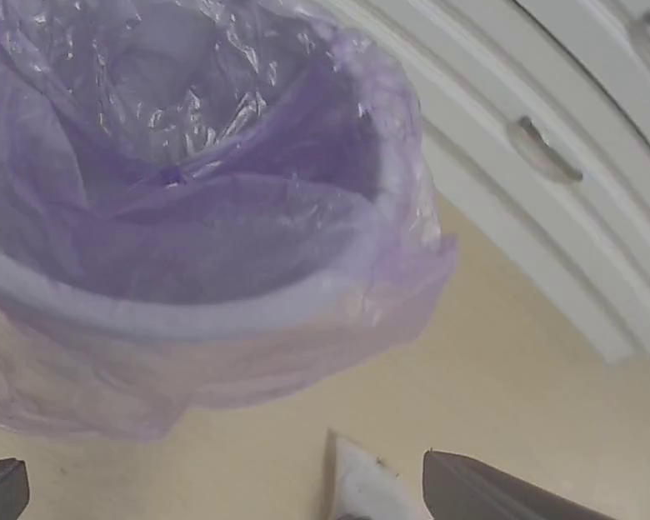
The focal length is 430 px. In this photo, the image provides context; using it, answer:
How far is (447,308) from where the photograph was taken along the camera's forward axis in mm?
547

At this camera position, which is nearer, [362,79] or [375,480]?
[362,79]

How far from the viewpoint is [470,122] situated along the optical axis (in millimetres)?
535

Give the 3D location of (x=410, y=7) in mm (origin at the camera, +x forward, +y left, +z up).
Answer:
(463, -109, 286)

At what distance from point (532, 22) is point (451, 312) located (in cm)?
34.1

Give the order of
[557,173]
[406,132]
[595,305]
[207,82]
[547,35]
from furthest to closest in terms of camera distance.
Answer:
[595,305]
[557,173]
[547,35]
[207,82]
[406,132]

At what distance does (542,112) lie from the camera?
19.18 inches

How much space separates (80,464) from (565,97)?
59.6 cm

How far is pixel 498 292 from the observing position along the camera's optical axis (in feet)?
2.017

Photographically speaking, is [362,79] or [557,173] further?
[557,173]

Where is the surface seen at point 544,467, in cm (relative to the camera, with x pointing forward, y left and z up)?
(52.9, -29.7, -26.6)

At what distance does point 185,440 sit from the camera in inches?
12.67

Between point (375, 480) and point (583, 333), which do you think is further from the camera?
point (583, 333)

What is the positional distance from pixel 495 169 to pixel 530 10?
0.206 m

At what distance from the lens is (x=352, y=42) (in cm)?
21.2

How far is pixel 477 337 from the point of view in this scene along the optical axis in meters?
0.553

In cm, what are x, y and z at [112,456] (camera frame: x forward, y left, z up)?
(28.5, 15.4, -15.3)

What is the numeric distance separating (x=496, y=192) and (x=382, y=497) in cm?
41.6

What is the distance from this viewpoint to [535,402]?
0.568m

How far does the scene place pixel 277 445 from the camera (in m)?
0.361

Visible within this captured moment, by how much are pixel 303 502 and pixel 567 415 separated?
17.55 inches

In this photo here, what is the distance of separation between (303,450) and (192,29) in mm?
342

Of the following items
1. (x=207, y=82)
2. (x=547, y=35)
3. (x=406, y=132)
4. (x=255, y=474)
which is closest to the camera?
(x=406, y=132)
